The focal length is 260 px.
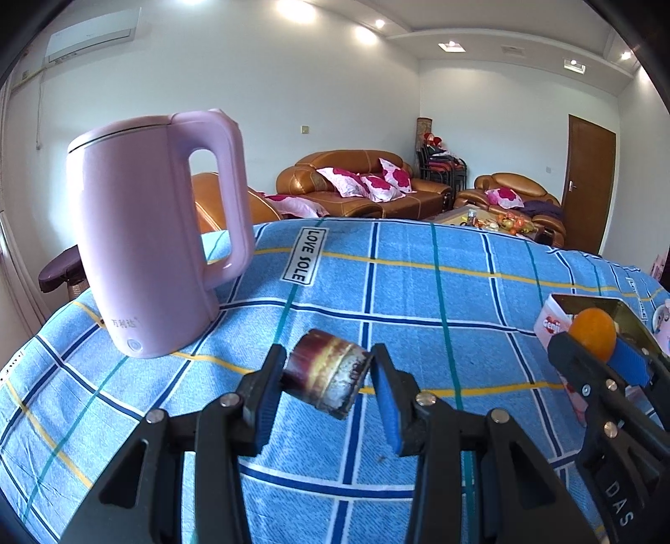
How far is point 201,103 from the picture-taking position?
148.1 centimetres

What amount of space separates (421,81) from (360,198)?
3.36 meters

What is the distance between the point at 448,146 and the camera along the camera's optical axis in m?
3.42

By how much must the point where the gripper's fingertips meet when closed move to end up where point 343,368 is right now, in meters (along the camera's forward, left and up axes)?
(-0.037, -0.006, 0.004)

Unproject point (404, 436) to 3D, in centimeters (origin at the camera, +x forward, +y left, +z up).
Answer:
(6.4, -2.3, -4.5)

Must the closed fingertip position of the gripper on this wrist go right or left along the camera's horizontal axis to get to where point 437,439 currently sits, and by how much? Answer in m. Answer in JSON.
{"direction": "right", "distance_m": 0.031}

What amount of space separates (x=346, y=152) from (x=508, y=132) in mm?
2701

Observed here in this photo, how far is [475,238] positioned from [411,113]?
4.23m

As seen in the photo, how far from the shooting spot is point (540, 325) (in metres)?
0.21

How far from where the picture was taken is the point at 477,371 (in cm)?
18.4

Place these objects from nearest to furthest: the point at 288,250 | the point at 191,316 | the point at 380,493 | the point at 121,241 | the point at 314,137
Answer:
the point at 380,493 < the point at 121,241 < the point at 191,316 < the point at 288,250 < the point at 314,137

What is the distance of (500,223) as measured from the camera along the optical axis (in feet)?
5.15

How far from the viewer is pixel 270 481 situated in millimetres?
117

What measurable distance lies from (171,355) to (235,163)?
0.605 ft

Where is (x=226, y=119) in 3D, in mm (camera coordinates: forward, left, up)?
(162, 81, 134)

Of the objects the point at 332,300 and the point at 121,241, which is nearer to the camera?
the point at 121,241

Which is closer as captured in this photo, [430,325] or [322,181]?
[430,325]

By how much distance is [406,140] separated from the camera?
3452mm

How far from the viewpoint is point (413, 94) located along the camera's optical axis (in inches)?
125.17

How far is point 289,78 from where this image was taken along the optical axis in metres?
1.87

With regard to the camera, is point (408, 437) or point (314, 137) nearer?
point (408, 437)

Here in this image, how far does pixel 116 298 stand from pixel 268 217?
2.722 ft

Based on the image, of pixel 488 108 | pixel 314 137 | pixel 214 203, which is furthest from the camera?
pixel 488 108

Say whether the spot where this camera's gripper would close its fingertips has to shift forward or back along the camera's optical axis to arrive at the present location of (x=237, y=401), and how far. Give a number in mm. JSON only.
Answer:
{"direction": "back", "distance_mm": 55}

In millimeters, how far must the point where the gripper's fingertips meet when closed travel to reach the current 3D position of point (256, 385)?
52

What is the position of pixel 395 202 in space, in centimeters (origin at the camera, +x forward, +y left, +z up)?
(227.7, -63.7, 79.7)

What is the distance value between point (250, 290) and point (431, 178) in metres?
3.81
